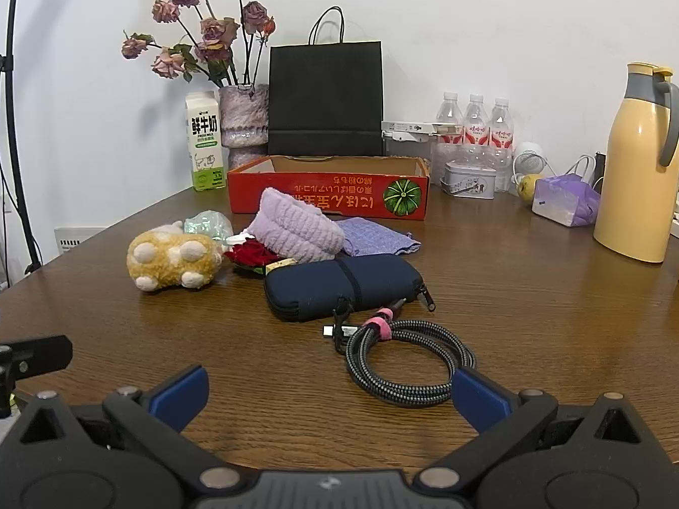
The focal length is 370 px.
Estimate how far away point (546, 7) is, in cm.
61.2
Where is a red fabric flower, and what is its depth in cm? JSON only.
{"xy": [250, 254], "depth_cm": 37.1}
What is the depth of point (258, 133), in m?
0.79
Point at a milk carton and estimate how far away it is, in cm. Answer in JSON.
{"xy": [200, 105], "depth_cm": 74.4}
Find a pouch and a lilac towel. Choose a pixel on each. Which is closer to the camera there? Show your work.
Pouch: pixel (301, 293), depth ≈ 31.0 cm
Lilac towel: pixel (290, 227), depth ≈ 37.1 cm
Compare the depths: 31.0 < 37.1
Answer: pouch
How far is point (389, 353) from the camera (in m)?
0.27
